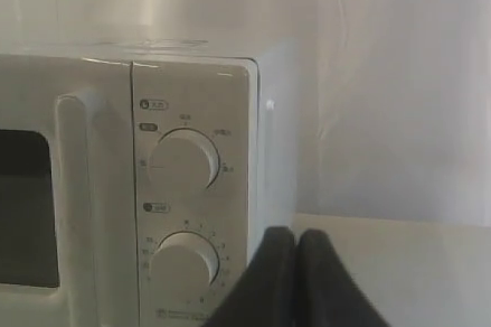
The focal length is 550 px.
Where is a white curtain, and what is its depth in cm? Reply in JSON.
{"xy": [444, 45], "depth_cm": 73.7}
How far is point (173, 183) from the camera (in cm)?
35.9
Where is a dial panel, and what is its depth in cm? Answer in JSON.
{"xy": [188, 214], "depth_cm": 37.8}
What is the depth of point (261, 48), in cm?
43.2
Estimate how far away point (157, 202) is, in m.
0.376
